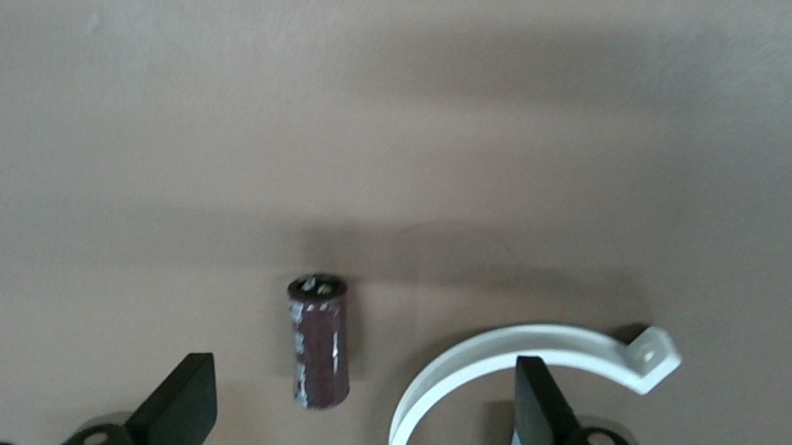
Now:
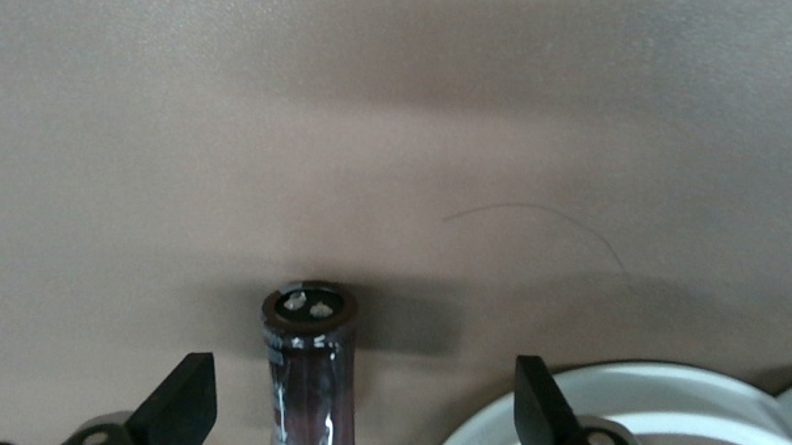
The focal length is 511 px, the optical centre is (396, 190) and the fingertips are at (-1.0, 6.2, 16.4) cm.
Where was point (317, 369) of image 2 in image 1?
[323, 324]
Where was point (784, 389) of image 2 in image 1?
[632, 339]
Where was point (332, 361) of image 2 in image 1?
[333, 319]
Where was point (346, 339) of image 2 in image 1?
[340, 306]
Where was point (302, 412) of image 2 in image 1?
[314, 353]
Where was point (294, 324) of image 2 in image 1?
[308, 298]
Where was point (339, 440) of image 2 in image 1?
[338, 372]
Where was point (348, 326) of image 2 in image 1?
[342, 297]
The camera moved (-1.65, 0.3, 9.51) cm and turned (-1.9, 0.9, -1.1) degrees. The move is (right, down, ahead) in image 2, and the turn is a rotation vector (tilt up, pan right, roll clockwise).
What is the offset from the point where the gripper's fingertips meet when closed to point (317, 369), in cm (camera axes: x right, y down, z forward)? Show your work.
Match in image 1: (323, 324)
Lens distortion: small
Corrected for the turn = (323, 324) rotated by (1.9, -0.9, 1.1) degrees = (313, 305)
Parallax in y = 305 − 369 = -64 px
Pixels from centre = 305 − 190 = 115 px
Depth = (focal length × move down − pixels from centre × move ahead) ÷ parallax = (511 × 0.3 − 115 × 9.51) ÷ (-64) = (153.3 − 1093.65) ÷ (-64) = -940.35 ÷ (-64) = 14.7 cm
Right of the camera = (x − centre x) × depth ÷ focal length = (317 − 396) × 14.7 ÷ 511 = -2.3 cm
Down from the camera = (y − centre y) × depth ÷ focal length = (369 − 190) × 14.7 ÷ 511 = 5.1 cm
From the fingertips = (right, down, depth) − fingertips = (-2.3, 5.1, 14.7) − (-1.0, 6.2, 16.4) = (-1.3, -1.1, -1.7) cm
Would closing now pinch that exact spot? maybe
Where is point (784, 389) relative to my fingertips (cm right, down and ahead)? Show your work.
Match in image 1: (632, 339)
Lens distortion: small
Corrected for the turn = (632, 339) rotated by (1.9, -0.9, 1.1) degrees = (618, 324)
Parallax in x = 618 − 784 = -166 px
Pixels from centre = 618 − 396 = 222 px
Depth = (focal length × move right − pixels from centre × move ahead) ÷ parallax = (511 × (-1.65) − 222 × 9.51) ÷ (-166) = (-843.15 − 2111.22) ÷ (-166) = -2954.37 ÷ (-166) = 17.8 cm
Right of the camera ≈ 13.7 cm
Down from the camera ≈ 7.0 cm
From the fingertips = (right, down, depth) − fingertips = (13.7, 7.0, 17.8) − (-1.0, 6.2, 16.4) = (14.7, 0.8, 1.4) cm
Would closing now pinch that exact spot? no
